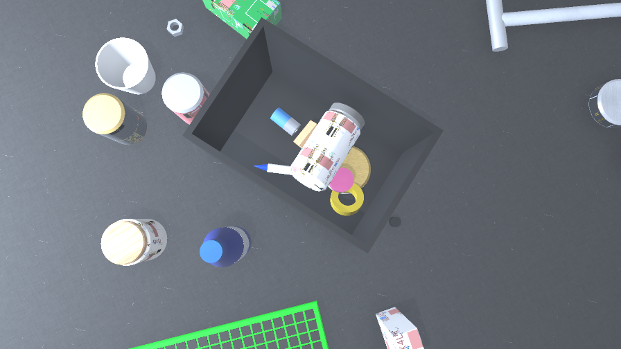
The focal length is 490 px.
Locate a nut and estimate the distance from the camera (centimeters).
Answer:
(172, 23), 90.5 centimeters

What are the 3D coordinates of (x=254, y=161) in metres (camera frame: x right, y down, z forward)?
(-0.101, -0.023, 0.890)

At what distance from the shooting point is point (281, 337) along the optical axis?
0.850m

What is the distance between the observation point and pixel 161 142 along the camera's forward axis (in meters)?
0.893

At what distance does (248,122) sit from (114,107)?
0.760 ft

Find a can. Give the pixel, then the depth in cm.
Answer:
[114,119], 77.2 cm

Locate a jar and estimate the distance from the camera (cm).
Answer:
(327, 147), 72.1 cm

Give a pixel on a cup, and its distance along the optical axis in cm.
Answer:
(125, 66), 89.6 cm

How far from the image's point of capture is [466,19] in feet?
3.032

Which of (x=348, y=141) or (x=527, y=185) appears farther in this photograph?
(x=527, y=185)

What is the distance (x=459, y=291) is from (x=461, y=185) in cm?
19.2

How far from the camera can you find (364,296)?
2.871 ft

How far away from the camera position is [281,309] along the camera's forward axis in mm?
866

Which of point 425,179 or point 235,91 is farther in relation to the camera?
point 425,179

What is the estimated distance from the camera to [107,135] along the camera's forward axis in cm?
78.6

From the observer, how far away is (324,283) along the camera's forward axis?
0.876 metres

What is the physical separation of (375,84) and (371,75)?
1.7cm

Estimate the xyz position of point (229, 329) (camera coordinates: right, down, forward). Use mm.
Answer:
(-140, 269, 852)

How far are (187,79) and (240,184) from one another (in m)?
0.213

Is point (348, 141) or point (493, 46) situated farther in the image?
point (493, 46)

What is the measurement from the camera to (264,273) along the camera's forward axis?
87.5 cm
